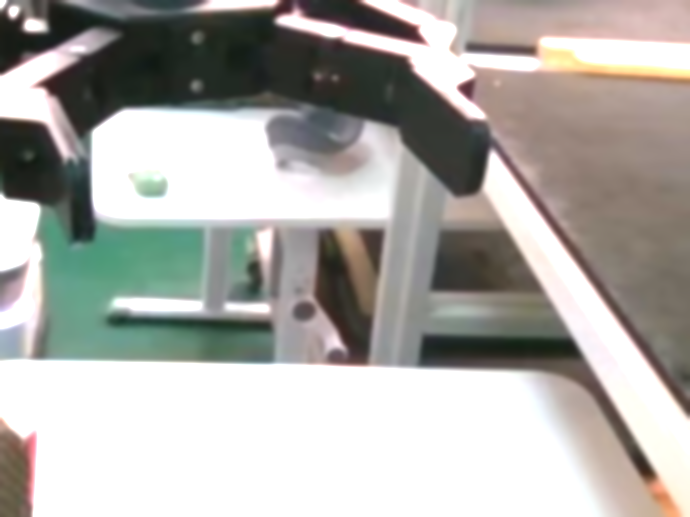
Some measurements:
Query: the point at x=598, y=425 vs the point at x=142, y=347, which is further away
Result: point at x=142, y=347
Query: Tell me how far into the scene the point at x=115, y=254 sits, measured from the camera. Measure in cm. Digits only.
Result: 308.2
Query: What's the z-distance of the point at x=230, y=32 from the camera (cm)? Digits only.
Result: 33.6
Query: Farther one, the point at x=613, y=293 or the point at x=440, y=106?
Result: point at x=613, y=293
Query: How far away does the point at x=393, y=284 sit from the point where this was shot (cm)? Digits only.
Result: 130.4
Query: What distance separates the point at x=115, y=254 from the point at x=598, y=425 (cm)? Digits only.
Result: 233.2
